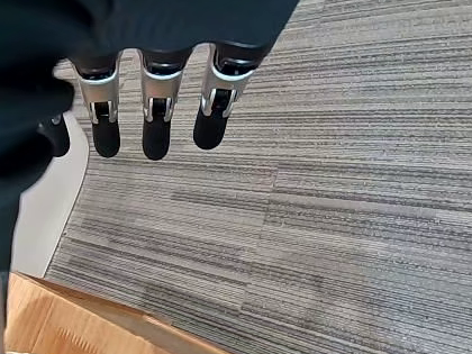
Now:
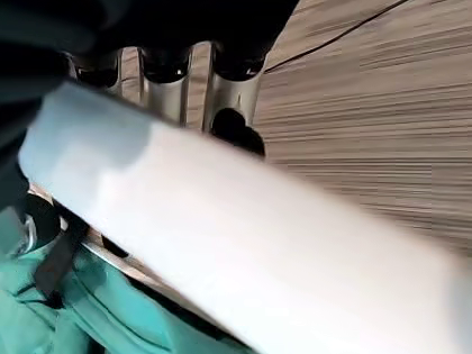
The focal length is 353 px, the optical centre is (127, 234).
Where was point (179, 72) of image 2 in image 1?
on the gripper
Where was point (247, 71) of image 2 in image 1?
on the gripper
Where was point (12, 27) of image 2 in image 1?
on the gripper
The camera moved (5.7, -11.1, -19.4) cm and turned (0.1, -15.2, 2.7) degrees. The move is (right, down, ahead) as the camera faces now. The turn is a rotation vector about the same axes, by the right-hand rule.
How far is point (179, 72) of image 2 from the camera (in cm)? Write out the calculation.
Same point in image 1: it moves with the camera, so can't triangulate
Depth by eye ≈ 10.4 cm
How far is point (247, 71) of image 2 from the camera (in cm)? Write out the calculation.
Same point in image 1: it moves with the camera, so can't triangulate
Depth by eye ≈ 10.8 cm
